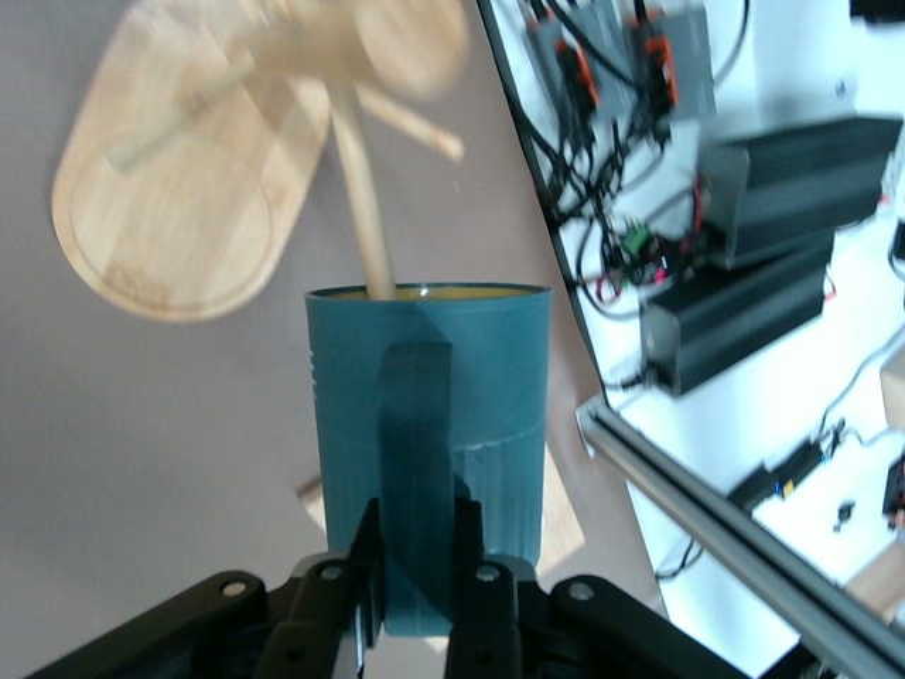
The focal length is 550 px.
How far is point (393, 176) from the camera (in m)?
0.42
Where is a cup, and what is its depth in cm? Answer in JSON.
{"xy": [431, 375], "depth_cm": 12.9}
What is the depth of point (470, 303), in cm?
14.7
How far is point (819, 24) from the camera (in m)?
0.57
